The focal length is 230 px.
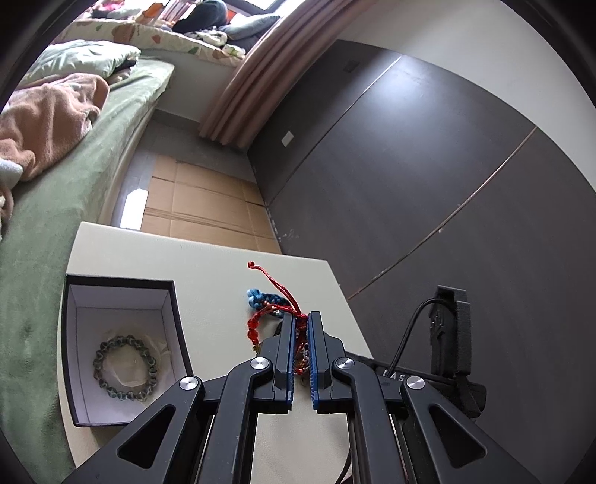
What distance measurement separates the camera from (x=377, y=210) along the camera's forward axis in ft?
2.633

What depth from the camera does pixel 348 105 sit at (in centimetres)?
95.5

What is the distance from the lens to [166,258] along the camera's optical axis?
254mm

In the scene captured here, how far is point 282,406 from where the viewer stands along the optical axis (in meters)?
0.067

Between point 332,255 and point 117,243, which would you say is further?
point 332,255

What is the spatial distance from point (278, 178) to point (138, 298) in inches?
48.27

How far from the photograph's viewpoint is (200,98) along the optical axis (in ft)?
3.924

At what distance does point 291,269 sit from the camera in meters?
0.395

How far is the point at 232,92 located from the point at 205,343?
1.515 m

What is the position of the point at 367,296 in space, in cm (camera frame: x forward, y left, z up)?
(79.0, -24.2, -13.4)

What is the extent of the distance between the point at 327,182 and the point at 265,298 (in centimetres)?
82.6

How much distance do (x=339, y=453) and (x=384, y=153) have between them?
0.930 meters

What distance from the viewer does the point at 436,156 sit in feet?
2.083

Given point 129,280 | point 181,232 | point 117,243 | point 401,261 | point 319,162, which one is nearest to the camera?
point 129,280

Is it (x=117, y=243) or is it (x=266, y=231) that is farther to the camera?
(x=266, y=231)

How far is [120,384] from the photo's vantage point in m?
0.131

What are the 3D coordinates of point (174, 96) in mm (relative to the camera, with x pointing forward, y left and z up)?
(1096, 859, 1109)
